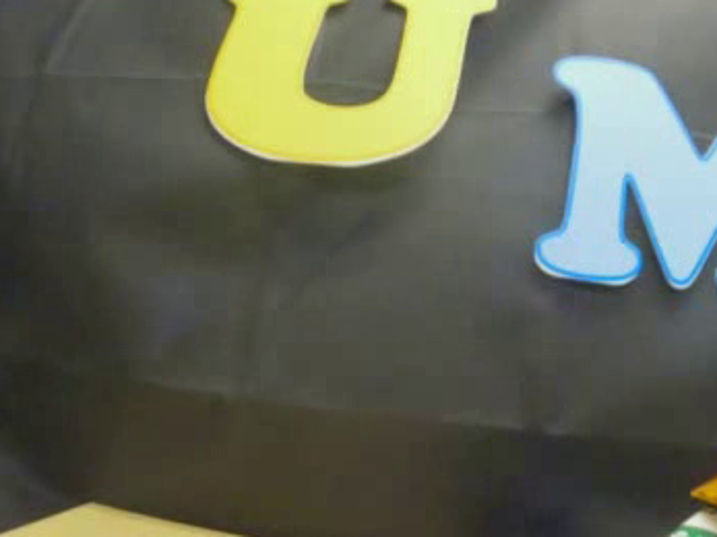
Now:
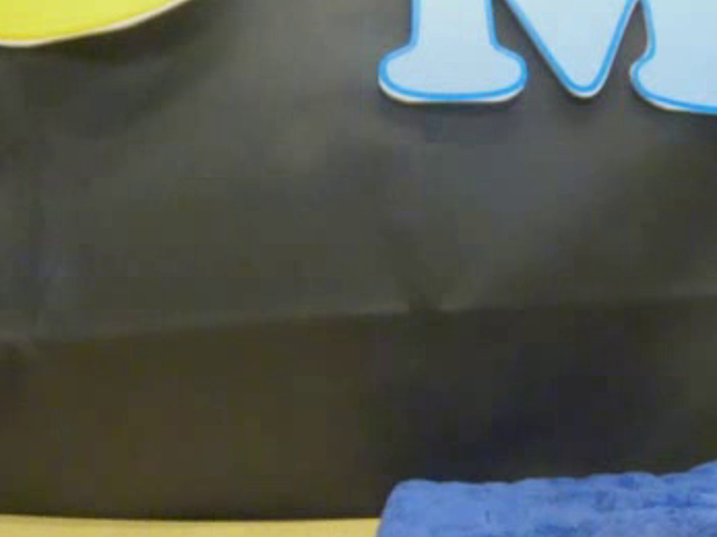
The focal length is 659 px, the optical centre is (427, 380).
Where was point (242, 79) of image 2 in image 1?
[432, 225]
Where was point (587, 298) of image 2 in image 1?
[652, 436]
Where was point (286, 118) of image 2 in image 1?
[464, 269]
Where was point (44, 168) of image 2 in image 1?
[269, 265]
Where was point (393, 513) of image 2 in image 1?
out of view
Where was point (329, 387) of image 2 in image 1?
[455, 471]
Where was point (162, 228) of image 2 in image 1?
[357, 334]
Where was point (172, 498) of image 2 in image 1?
[314, 532]
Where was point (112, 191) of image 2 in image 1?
[323, 297]
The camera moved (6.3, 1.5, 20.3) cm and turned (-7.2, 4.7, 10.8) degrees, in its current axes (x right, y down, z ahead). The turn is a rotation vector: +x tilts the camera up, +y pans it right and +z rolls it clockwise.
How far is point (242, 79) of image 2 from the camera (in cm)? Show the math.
In image 1: (432, 225)
Lens distortion: too large to triangulate
Depth by eye ~ 48.4 cm
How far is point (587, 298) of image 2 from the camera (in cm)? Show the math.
In image 1: (652, 436)
Lens distortion: too large to triangulate
Depth by eye ~ 53.1 cm
